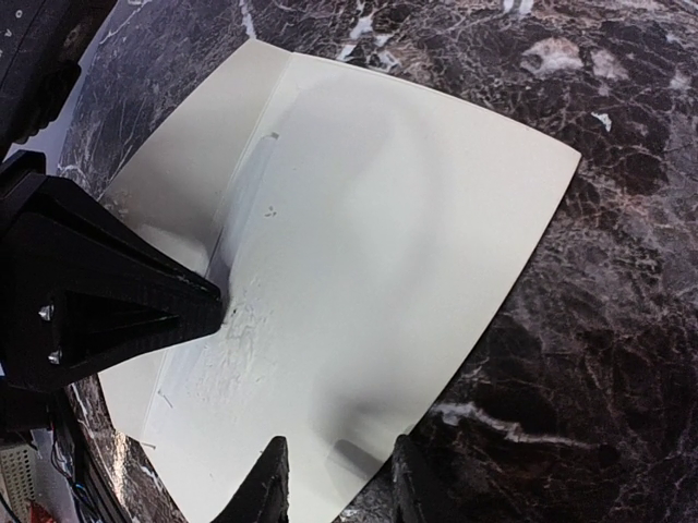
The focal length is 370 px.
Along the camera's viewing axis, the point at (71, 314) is 11.3 cm out.
